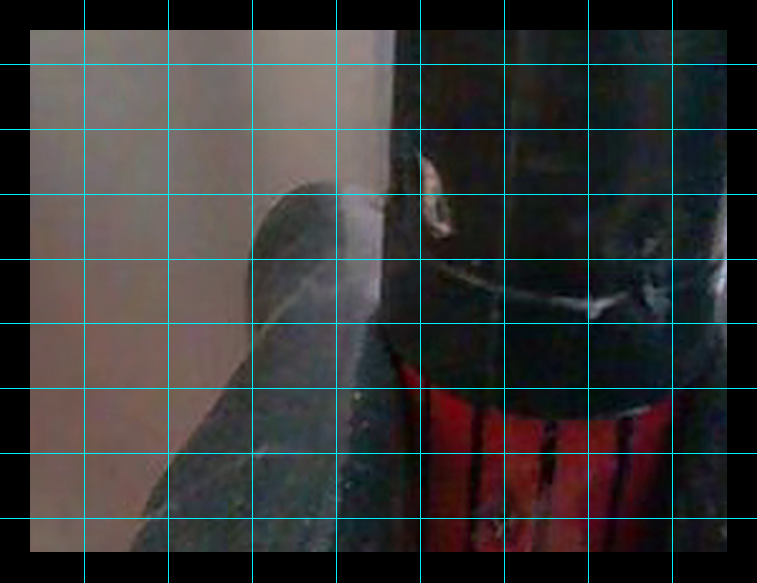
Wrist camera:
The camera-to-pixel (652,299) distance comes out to six centimetres.
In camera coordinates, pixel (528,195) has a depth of six centimetres.
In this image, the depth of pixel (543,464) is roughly seven centimetres.
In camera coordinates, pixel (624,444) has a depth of seven centimetres.
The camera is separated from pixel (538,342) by six centimetres.
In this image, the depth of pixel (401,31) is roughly six centimetres.
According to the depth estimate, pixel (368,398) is seven centimetres from the camera.
